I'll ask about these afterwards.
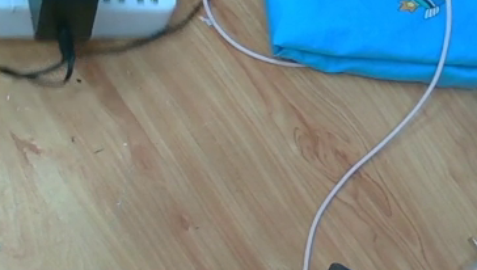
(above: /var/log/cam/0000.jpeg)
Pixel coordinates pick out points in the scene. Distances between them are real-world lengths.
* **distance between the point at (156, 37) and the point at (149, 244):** 14.1 cm
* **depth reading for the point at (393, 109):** 40.2 cm
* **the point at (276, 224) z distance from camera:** 35.9 cm
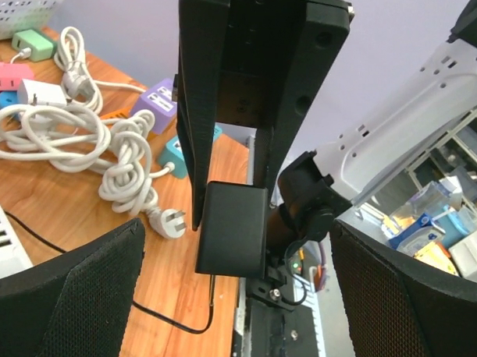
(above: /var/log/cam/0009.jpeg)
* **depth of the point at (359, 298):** 11.1 cm
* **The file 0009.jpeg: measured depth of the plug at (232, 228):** 15.6 cm
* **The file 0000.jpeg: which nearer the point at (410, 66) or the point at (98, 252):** the point at (98, 252)
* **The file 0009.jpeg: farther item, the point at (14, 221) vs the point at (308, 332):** the point at (308, 332)
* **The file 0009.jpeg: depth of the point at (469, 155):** 416.5 cm
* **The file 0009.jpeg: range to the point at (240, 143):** 68.4 cm
